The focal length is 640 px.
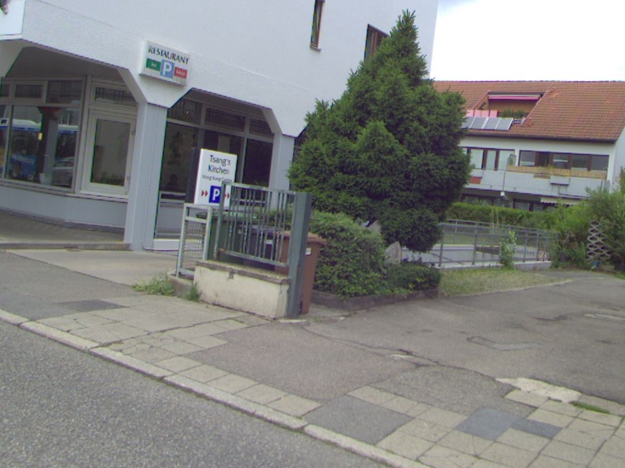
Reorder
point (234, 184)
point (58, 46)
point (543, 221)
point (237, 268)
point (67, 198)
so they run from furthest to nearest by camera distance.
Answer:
point (543, 221), point (67, 198), point (58, 46), point (234, 184), point (237, 268)

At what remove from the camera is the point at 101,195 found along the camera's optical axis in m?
14.1

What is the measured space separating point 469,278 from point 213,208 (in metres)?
6.84

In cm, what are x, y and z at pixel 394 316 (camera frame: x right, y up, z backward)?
(107, -102, -830)

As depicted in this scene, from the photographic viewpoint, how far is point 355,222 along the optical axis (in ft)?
28.8

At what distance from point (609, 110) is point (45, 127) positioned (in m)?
29.1

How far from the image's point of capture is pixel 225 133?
15912 mm

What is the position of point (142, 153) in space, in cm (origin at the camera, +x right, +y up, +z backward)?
(-316, 147, -1242)

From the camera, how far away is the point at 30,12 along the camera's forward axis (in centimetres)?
1044

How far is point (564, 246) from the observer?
20.7 m

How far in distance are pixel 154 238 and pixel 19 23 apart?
436cm

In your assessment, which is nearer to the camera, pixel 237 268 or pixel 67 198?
pixel 237 268

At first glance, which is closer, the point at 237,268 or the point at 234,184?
the point at 237,268

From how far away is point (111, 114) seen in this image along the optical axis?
14.0 metres

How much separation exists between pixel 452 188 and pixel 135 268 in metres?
5.09

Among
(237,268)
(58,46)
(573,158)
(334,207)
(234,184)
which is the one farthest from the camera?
(573,158)

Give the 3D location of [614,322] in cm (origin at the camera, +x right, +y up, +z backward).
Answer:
(465, -132, -950)

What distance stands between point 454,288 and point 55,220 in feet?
27.5

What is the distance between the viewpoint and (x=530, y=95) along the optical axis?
40.1 m

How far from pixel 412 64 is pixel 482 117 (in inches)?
1180

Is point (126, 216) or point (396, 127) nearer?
point (396, 127)

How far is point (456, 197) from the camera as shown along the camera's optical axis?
10.4 metres

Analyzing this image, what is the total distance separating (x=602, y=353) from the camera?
7.08 m
